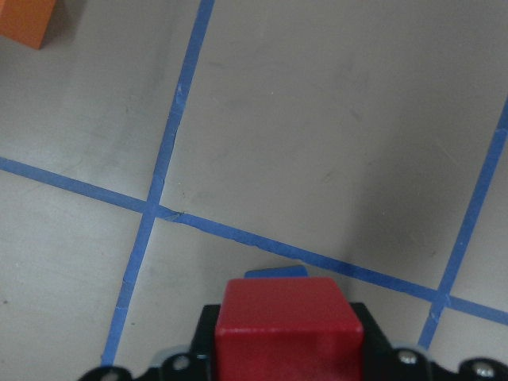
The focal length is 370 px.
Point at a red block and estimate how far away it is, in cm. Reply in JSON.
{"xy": [284, 329], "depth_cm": 12.6}
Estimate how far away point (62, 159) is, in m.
0.28
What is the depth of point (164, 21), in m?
0.27
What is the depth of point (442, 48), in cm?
27.0
